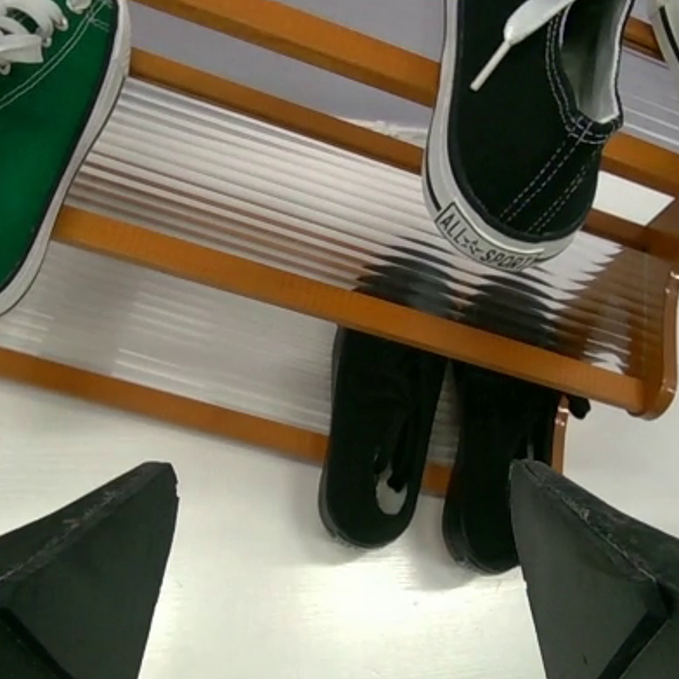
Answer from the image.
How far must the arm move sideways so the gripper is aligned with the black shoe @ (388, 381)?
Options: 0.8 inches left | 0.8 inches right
0.8 inches right

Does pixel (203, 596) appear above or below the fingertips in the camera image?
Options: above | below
below

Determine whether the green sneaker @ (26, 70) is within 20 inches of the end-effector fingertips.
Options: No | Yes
Yes

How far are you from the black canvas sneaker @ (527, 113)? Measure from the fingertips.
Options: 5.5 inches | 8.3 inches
5.5 inches

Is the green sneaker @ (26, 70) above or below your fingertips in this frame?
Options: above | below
above

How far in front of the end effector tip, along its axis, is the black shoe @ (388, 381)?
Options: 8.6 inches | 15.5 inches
8.6 inches

